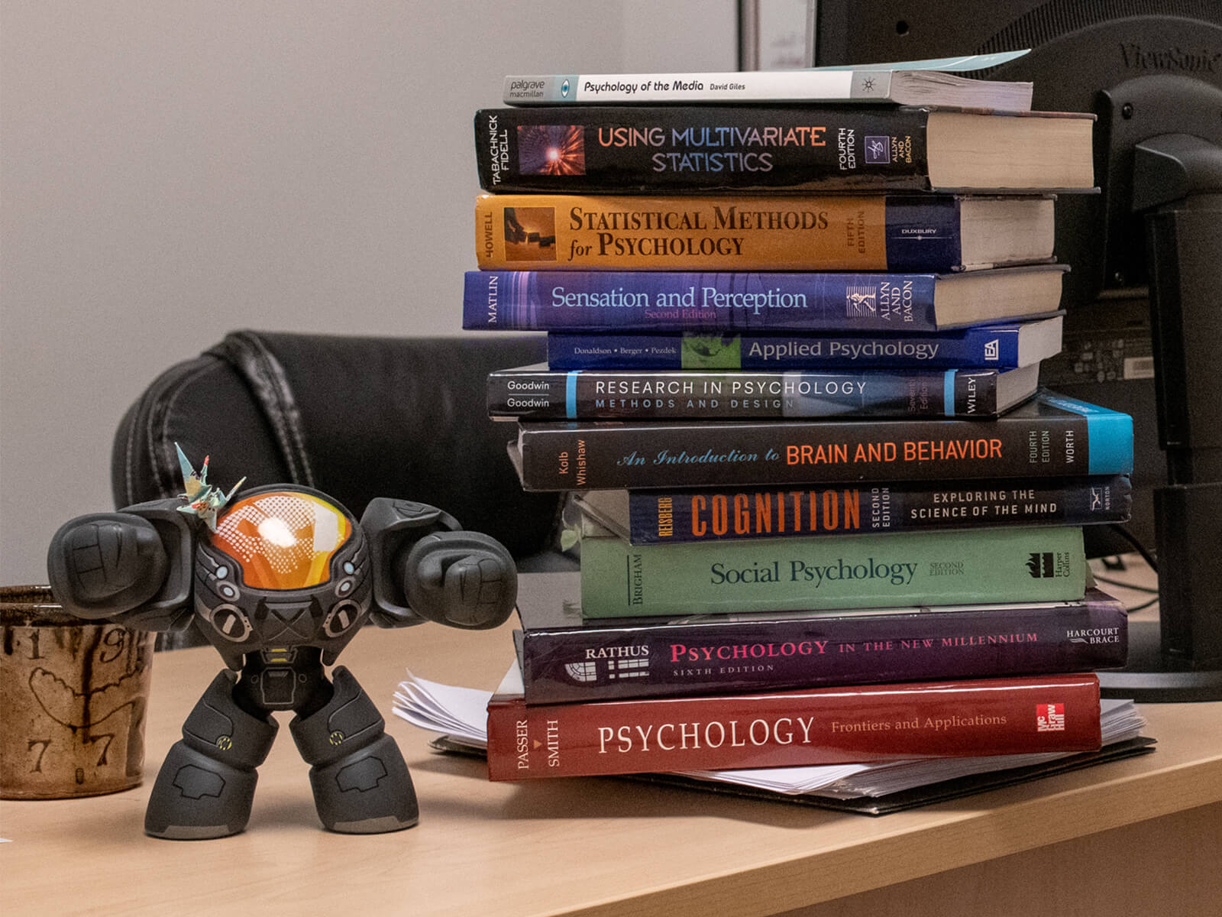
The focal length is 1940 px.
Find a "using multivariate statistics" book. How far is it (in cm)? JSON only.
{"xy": [779, 150], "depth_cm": 88.8}
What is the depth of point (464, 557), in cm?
77.8
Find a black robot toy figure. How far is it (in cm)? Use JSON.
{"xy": [279, 633], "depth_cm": 77.4}
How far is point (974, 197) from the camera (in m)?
0.906
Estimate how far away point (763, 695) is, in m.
0.863
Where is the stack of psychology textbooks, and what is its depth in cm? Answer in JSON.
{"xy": [796, 432], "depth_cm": 88.2}
